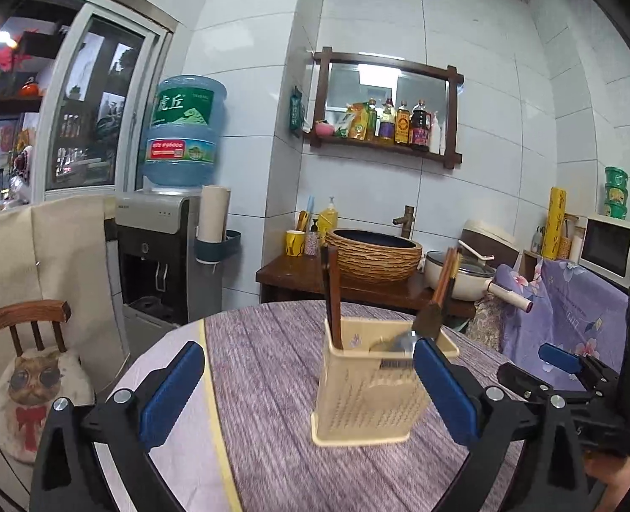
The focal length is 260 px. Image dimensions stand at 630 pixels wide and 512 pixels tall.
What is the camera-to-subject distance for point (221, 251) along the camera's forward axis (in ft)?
2.48

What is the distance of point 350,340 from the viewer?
28.8cm

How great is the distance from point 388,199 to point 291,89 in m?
0.67

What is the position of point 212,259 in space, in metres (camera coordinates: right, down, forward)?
(-0.308, 0.009, 0.740)

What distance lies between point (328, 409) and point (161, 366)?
0.28m

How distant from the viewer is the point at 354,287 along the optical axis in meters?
0.84

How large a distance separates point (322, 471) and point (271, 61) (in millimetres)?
1128

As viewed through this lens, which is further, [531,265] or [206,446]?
[531,265]

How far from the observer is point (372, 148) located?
1.15 meters

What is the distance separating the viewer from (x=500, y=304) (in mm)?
734

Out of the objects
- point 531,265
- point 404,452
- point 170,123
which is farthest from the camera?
point 531,265

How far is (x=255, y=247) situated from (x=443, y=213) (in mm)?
889

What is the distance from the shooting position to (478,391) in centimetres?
6.5

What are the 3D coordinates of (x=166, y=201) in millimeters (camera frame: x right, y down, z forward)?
(-421, -158, 643)

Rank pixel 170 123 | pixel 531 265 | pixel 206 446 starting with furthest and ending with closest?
pixel 531 265 → pixel 170 123 → pixel 206 446

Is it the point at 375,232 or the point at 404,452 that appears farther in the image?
the point at 375,232

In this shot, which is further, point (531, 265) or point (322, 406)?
point (531, 265)

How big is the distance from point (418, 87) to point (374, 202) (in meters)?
0.66

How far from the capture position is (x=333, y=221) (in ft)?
3.94

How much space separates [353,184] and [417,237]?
401mm

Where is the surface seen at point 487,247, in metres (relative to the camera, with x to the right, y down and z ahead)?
(0.717, -0.042, 0.907)

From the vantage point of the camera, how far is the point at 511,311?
682 mm

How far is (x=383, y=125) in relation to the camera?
1035mm
